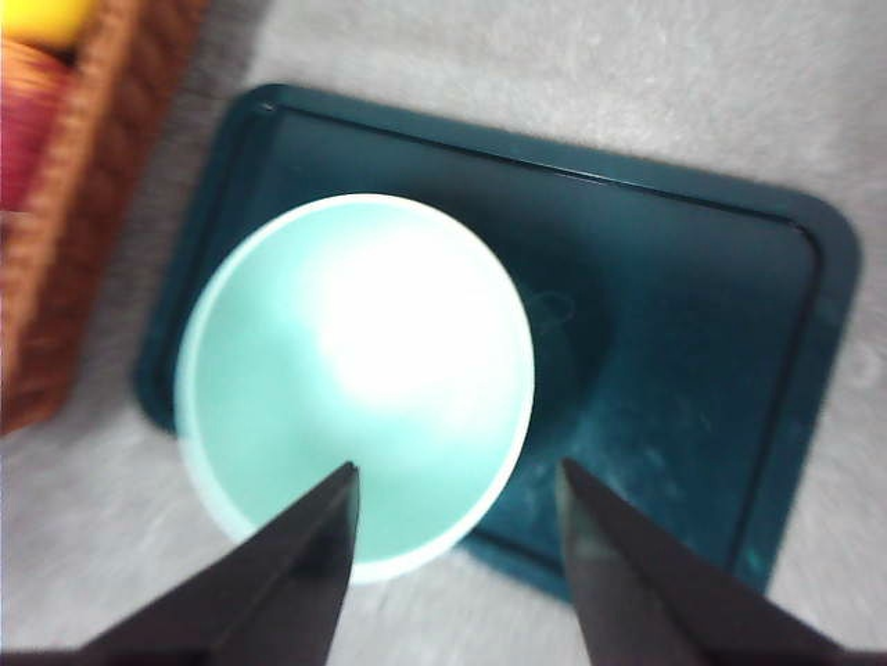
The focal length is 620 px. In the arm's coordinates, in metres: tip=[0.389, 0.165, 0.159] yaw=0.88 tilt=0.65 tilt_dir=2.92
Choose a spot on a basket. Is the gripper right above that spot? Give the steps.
Basket: pixel (136, 42)
Going straight down, the gripper lands at: (524, 473)
Error right in the picture ≈ -0.159 m
Error up in the picture ≈ 0.171 m
Picture right, in the arm's axes = (cos(yaw), sin(yaw)) = (cos(0.88), sin(0.88)) = (0.637, 0.771)
Picture up, in the arm's axes = (-sin(yaw), cos(yaw)) = (-0.771, 0.637)
Move = error right · picture right + error up · picture up = -0.159 · (0.637, 0.771) + 0.171 · (-0.771, 0.637) = (-0.233, -0.014) m
Target = tip + move = (0.389, 0.165) + (-0.233, -0.014) = (0.156, 0.151) m
Length of the move = √((-0.233)² + (-0.014)²) = 0.233 m
Lined up (within 0.02 m)? 0.233 ≥ 0.02, so no
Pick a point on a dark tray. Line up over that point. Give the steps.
Dark tray: pixel (685, 292)
Going straight down, the gripper lands at: (524, 473)
Error right in the picture ≈ 0.048 m
Error up in the picture ≈ 0.064 m
Picture right, in the arm's axes = (cos(yaw), sin(yaw)) = (cos(0.88), sin(0.88)) = (0.637, 0.771)
Picture up, in the arm's axes = (-sin(yaw), cos(yaw)) = (-0.771, 0.637)
Move = error right · picture right + error up · picture up = 0.048 · (0.637, 0.771) + 0.064 · (-0.771, 0.637) = (-0.019, 0.078) m
Target = tip + move = (0.389, 0.165) + (-0.019, 0.078) = (0.370, 0.243) m
Length of the move = √((-0.019)² + 0.078²) = 0.080 m
Lined up already (within 0.02 m)? 0.080 ≥ 0.02, so no
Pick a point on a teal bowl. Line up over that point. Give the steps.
Teal bowl: pixel (358, 333)
Going straight down, the gripper lands at: (524, 473)
Error right in the picture ≈ -0.078 m
Error up in the picture ≈ 0.054 m
Picture right, in the arm's axes = (cos(yaw), sin(yaw)) = (cos(0.88), sin(0.88)) = (0.637, 0.771)
Picture up, in the arm's axes = (-sin(yaw), cos(yaw)) = (-0.771, 0.637)
Move = error right · picture right + error up · picture up = -0.078 · (0.637, 0.771) + 0.054 · (-0.771, 0.637) = (-0.091, -0.026) m
Target = tip + move = (0.389, 0.165) + (-0.091, -0.026) = (0.298, 0.139) m
Length of the move = √((-0.091)² + (-0.026)²) = 0.095 m
Lined up already (within 0.02 m)? 0.095 ≥ 0.02, so no
